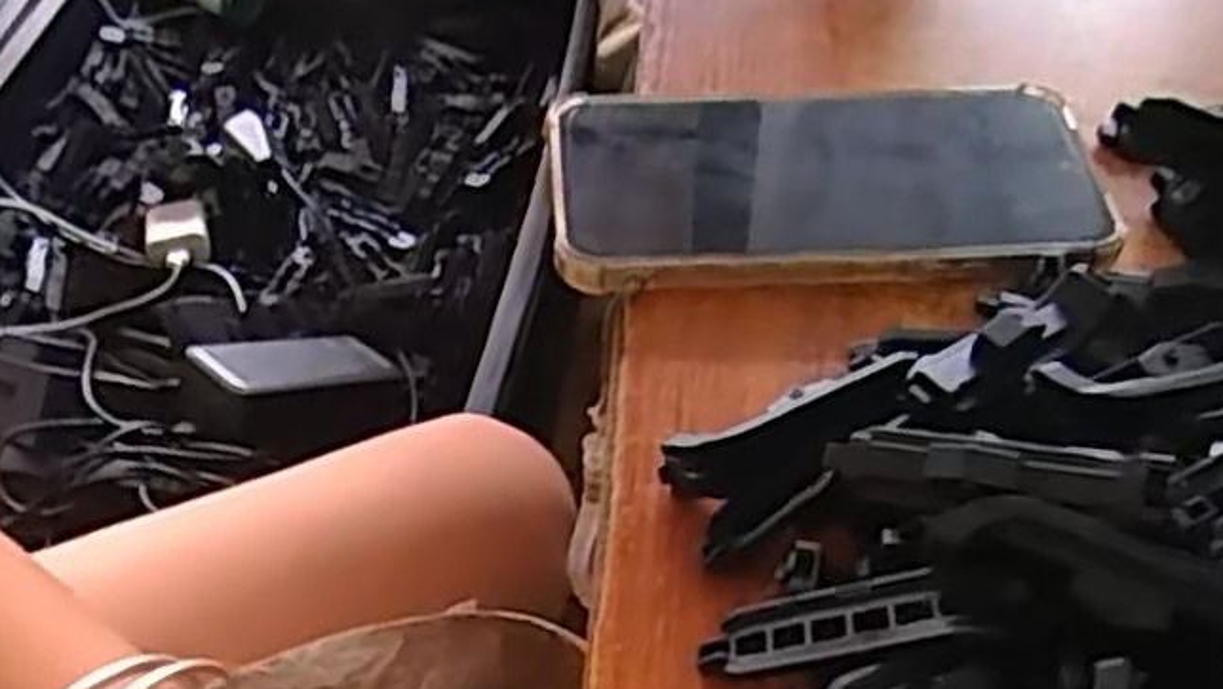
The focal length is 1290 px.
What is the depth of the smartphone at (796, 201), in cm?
39.6
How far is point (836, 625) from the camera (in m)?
0.287
